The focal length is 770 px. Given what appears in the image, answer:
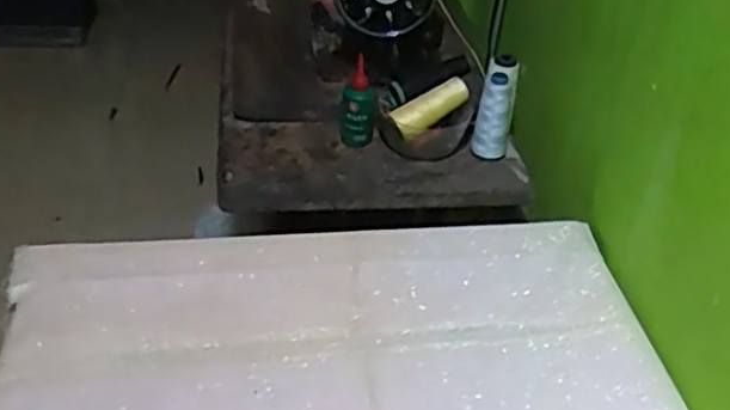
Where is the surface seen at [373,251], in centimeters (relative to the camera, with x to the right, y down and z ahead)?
(1.0, 5.1, 83.9)

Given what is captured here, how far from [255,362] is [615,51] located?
1.581 ft

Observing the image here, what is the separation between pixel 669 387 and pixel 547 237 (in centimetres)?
22.1

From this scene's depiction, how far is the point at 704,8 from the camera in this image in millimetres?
618

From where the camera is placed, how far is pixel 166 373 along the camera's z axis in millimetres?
708

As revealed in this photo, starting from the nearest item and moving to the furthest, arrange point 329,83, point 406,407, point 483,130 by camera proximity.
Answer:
point 406,407
point 483,130
point 329,83

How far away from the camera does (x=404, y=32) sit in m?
1.026

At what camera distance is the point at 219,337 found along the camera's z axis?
2.419ft

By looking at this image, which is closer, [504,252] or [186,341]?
[186,341]

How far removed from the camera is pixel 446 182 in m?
0.952

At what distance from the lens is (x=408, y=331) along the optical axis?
0.754 metres

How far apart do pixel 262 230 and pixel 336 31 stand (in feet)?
1.338

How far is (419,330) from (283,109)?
39.8 centimetres

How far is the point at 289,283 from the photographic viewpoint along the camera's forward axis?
2.631 feet

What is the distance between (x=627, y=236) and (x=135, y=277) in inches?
19.85

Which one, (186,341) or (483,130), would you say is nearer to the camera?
(186,341)

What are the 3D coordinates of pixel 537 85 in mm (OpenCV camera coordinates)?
(230, -160, 1017)

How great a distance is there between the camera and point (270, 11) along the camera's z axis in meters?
1.263

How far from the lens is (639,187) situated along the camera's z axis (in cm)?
76.9

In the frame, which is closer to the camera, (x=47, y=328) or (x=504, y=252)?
(x=47, y=328)

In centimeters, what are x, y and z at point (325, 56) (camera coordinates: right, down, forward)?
(-5.3, -20.5, 108.8)

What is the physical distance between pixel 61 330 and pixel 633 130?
58.3cm

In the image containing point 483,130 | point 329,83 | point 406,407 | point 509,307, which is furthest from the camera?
point 329,83
